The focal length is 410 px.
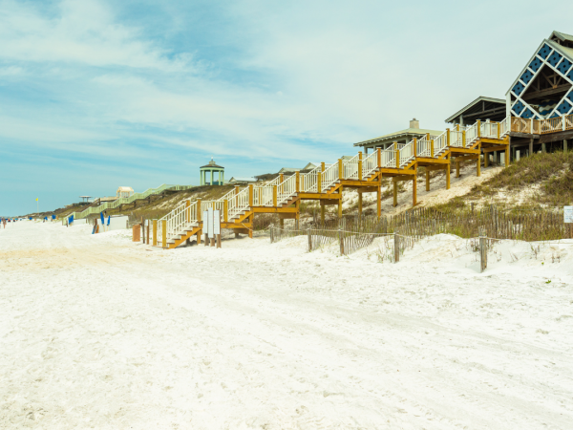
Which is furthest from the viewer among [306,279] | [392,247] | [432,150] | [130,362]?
[432,150]

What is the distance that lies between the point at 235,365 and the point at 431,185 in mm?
22621

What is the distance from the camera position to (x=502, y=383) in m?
3.75

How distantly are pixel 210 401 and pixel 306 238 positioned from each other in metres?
11.3

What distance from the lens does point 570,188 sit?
17.7 meters

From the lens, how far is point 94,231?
34.1m

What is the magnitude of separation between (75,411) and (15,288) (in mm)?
6988

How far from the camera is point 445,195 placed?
2144 centimetres

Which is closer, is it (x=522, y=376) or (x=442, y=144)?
(x=522, y=376)

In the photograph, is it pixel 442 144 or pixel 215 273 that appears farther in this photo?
pixel 442 144

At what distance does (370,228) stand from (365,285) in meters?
4.79

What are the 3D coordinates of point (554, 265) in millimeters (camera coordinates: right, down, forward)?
(5012, 938, 7688)

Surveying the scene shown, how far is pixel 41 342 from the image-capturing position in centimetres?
522

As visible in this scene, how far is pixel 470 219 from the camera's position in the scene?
37.1 ft

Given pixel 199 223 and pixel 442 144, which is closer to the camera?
pixel 199 223

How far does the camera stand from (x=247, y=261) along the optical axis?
12633 millimetres

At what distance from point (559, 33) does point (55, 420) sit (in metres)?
30.8

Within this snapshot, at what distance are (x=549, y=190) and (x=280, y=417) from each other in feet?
63.6

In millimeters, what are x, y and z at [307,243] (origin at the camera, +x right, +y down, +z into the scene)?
(717, 983, 14344)

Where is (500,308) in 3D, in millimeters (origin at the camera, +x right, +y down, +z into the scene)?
(3230, 1403, 6191)

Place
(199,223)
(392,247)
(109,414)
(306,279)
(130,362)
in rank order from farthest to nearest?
(199,223) → (392,247) → (306,279) → (130,362) → (109,414)

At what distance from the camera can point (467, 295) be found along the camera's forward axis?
22.8ft

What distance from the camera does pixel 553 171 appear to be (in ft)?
65.0
